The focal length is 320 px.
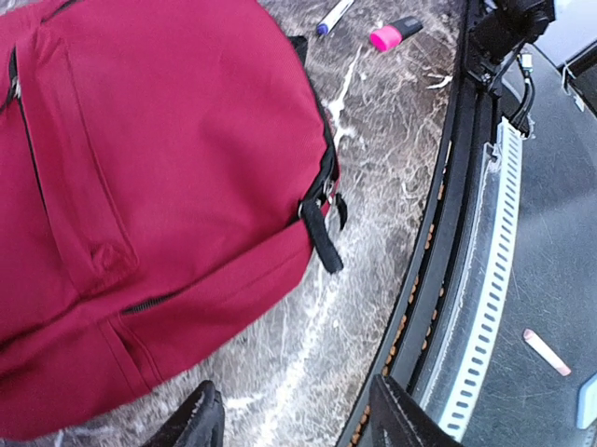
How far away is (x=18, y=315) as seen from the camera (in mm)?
142

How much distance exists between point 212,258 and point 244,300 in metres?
0.035

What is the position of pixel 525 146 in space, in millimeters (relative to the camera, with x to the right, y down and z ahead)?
(316, -105, 340)

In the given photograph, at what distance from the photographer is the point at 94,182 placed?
189 mm

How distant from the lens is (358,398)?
216mm

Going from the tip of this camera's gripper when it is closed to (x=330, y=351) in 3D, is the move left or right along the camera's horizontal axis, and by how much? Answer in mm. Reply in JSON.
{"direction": "right", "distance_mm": 27}

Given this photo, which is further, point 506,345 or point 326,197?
point 506,345

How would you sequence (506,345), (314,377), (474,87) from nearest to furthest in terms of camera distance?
(314,377)
(506,345)
(474,87)

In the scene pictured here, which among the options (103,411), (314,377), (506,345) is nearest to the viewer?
(103,411)

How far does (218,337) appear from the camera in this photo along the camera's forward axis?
0.181 m

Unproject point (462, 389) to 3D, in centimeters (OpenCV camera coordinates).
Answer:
(15.6, 14.9, 23.4)

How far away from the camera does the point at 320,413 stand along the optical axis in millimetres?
206

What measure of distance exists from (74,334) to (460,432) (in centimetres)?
32.1

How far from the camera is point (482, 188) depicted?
0.958 feet

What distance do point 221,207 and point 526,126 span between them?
43.0 cm

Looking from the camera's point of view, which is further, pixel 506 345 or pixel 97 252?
pixel 506 345

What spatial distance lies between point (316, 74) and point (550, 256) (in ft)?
1.151

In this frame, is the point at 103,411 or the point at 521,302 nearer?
the point at 103,411

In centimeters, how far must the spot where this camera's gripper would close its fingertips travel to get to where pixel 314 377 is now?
13.3

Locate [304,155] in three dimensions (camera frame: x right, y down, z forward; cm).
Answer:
(0.9, -4.4, 19.7)

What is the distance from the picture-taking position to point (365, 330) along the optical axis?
0.230 meters

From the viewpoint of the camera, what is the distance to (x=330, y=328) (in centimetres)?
22.4

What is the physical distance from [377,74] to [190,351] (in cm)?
30.3

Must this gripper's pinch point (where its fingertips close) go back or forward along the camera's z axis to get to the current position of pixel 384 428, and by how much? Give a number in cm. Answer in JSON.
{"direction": "back", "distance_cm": 2.8}

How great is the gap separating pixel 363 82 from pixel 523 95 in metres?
0.300

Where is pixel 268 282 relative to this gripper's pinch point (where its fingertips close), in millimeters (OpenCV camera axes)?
(-15, -21, 87)

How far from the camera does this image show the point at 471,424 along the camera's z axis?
0.228 m
